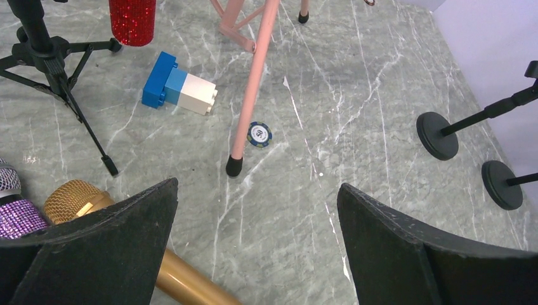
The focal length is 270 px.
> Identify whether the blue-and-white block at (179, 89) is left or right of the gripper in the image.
left
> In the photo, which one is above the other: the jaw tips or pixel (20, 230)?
the jaw tips
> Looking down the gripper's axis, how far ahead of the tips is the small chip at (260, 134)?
192 mm
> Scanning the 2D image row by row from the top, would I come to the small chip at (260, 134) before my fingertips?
yes
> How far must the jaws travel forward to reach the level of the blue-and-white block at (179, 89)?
191 mm
